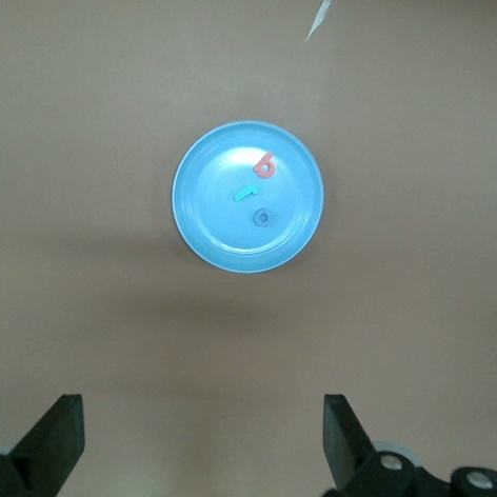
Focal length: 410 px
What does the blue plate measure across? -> 19.8 cm
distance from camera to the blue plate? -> 55.3 cm
